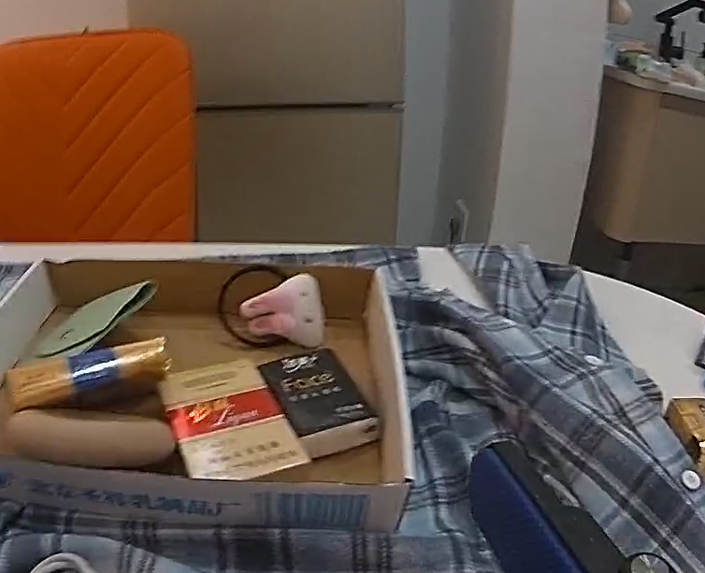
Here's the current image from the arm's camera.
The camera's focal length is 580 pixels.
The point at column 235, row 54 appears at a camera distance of 978 mm.
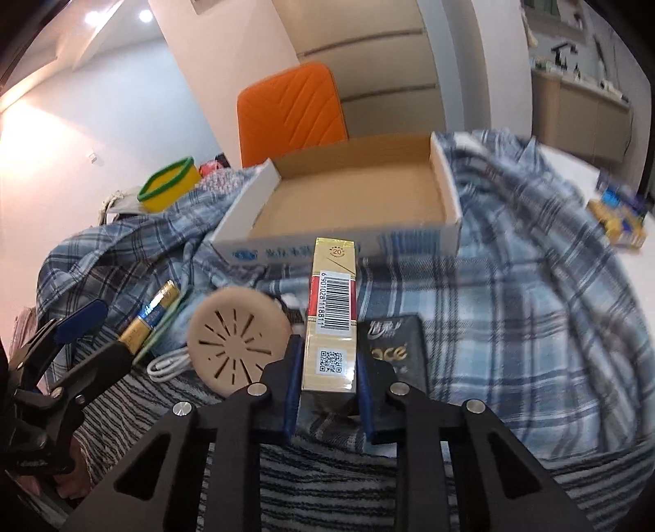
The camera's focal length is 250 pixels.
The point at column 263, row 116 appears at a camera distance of 600 mm.
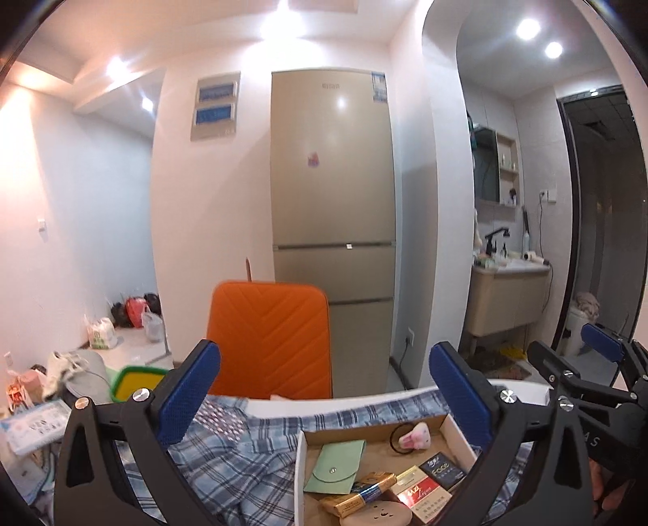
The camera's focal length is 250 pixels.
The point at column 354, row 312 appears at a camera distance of 1065 mm.
